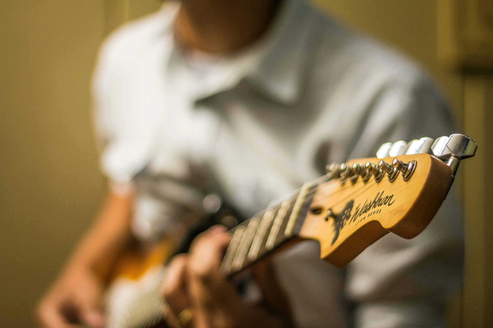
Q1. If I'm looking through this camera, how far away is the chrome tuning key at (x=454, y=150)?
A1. approximately 0.281 metres

